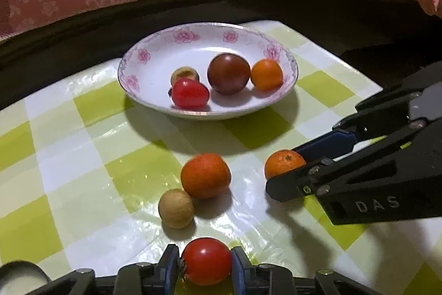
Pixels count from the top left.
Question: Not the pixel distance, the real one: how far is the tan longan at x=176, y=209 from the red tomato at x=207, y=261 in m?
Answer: 0.048m.

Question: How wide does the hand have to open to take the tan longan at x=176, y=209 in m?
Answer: 0.024m.

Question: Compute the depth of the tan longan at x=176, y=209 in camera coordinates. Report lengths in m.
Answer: 0.175m.

